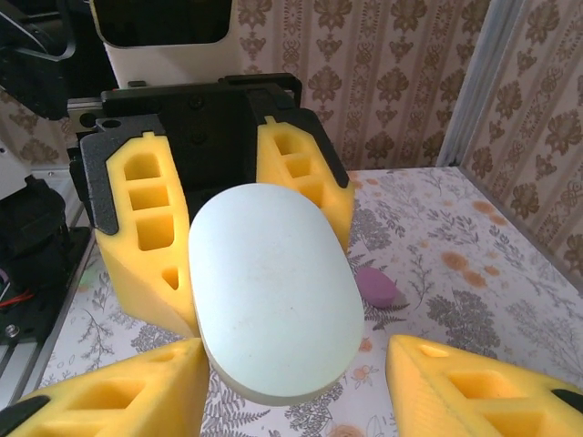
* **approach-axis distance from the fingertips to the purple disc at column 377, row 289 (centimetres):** 31.5
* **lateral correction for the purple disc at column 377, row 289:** right
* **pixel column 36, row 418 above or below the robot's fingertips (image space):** below
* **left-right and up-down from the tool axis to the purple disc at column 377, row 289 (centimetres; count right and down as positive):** 11.1, 21.1
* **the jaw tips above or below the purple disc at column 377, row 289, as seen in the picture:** below
